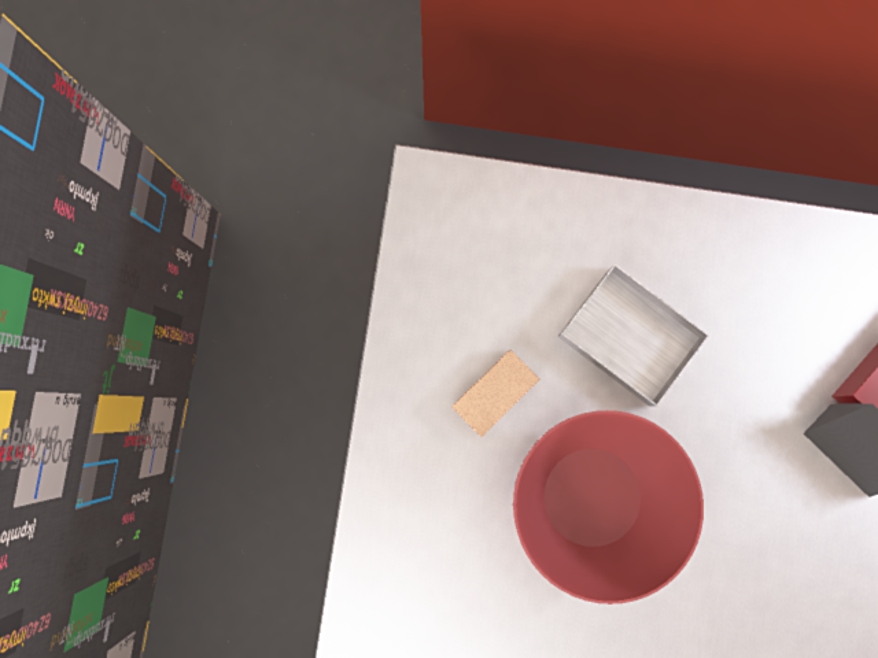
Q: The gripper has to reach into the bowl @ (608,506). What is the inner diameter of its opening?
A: 18.3 cm.
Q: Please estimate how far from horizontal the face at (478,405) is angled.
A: 0 degrees.
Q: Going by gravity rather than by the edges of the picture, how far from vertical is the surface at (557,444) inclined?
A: 34 degrees.
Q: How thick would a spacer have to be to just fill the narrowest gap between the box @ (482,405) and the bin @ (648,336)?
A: 5.0 cm.
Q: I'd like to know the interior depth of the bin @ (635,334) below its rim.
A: 2.9 cm.
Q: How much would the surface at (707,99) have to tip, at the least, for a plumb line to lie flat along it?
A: 0 degrees.
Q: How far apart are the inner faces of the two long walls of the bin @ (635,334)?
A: 9.4 cm.
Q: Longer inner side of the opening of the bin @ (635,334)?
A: 12.5 cm.
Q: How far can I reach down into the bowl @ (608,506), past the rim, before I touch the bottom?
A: 8.4 cm.
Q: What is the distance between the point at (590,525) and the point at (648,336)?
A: 21.7 cm.
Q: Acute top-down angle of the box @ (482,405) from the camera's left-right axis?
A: 44 degrees.
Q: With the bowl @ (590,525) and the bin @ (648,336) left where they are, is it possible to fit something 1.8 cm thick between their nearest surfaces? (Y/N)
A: Y.
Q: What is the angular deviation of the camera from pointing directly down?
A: 6 degrees.
